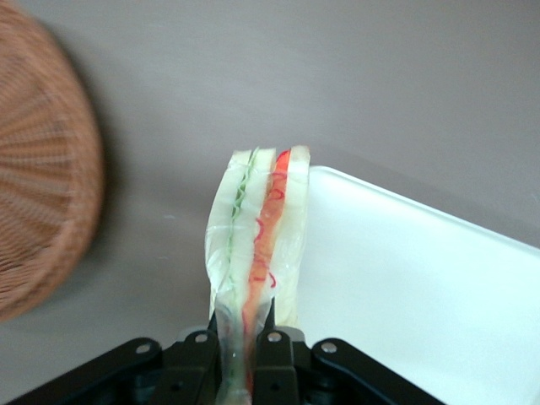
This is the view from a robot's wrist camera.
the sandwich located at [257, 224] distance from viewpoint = 154 millimetres.
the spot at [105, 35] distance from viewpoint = 289 millimetres.
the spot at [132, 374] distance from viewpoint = 100 millimetres.
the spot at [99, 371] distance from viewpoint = 97 millimetres.
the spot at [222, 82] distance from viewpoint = 302 millimetres.
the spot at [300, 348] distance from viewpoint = 117 millimetres.
